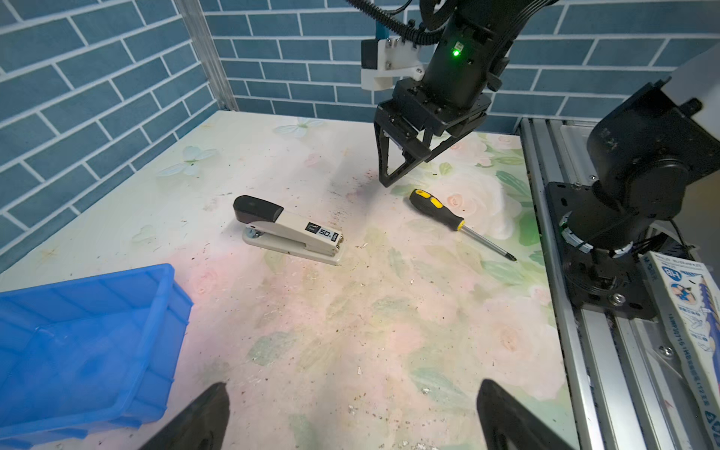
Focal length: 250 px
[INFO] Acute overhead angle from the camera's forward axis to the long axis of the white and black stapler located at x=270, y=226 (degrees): 70
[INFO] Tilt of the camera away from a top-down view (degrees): 44
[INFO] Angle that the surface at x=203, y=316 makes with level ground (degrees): 0
